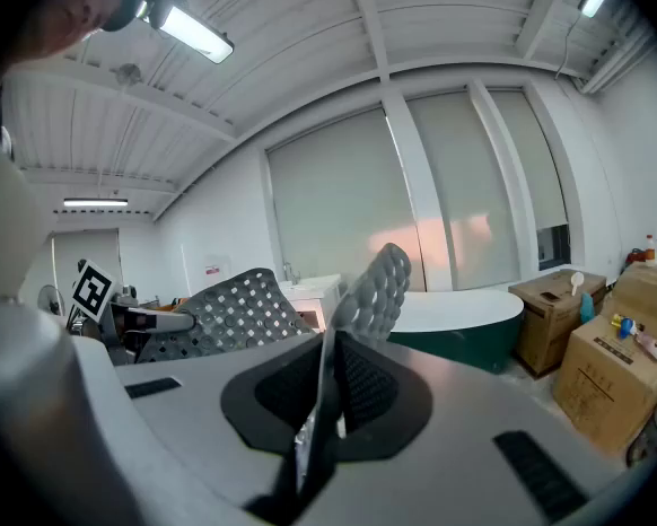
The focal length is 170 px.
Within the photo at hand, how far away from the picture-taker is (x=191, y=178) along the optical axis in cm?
225.5

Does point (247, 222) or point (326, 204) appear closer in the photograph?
point (326, 204)

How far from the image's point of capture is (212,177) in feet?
7.351

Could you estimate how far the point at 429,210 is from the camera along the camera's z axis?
1.294m

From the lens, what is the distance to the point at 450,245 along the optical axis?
4.588ft

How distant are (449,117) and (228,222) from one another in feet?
9.846

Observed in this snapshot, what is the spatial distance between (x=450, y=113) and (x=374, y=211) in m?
1.396

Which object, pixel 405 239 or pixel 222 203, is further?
pixel 222 203

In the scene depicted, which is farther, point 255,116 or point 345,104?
point 255,116

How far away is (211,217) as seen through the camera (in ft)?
7.635

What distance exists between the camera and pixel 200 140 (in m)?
1.701

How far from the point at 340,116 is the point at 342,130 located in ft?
0.631

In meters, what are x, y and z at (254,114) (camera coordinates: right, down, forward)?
(-0.936, -1.792, 1.563)

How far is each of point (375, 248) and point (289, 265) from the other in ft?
2.973

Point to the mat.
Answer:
(364, 297)

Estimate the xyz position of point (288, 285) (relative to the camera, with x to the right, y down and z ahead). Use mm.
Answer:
(-435, 241, 1830)

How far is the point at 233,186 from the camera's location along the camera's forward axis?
2076 millimetres

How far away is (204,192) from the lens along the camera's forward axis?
7.706 ft
